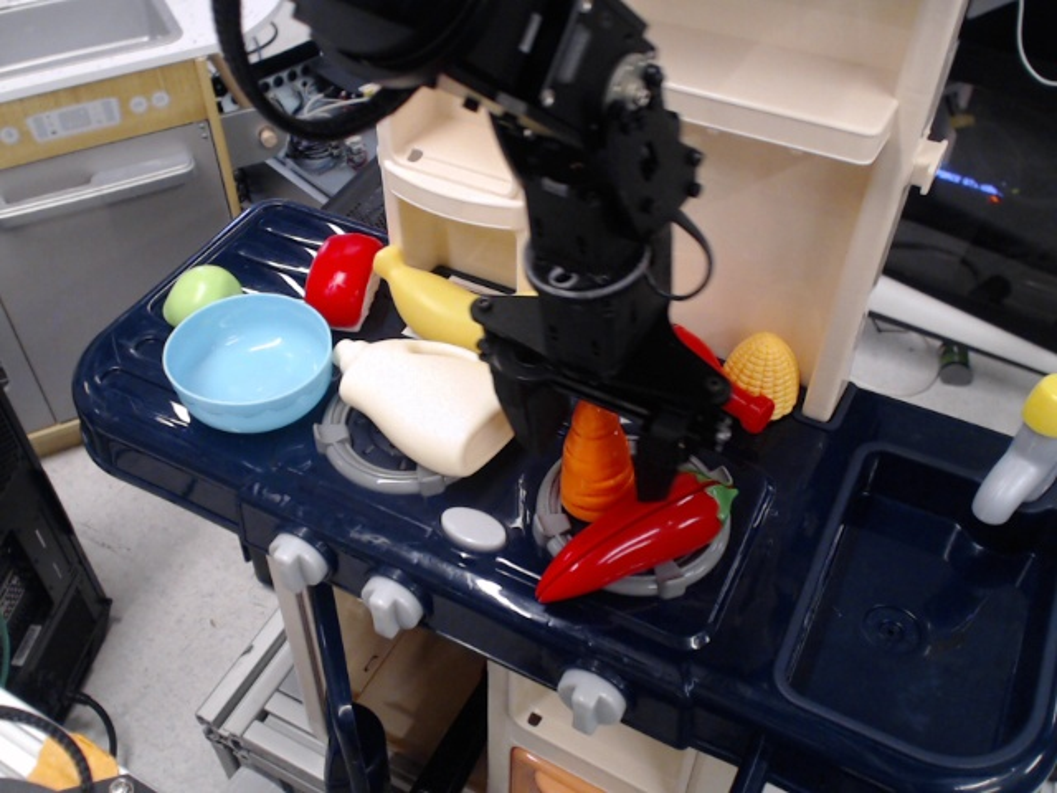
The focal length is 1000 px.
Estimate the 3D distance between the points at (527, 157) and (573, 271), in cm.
3.8
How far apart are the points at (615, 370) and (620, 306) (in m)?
0.027
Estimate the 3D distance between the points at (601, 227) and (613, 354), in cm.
5.6
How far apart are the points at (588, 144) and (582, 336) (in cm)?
8.6
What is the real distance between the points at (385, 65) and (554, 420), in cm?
22.4
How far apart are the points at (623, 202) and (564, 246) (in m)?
0.031
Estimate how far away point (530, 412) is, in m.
0.388
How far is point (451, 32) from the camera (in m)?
0.193
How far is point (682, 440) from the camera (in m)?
0.349
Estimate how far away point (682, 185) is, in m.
0.305
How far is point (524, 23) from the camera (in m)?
0.225
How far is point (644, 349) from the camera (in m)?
0.348
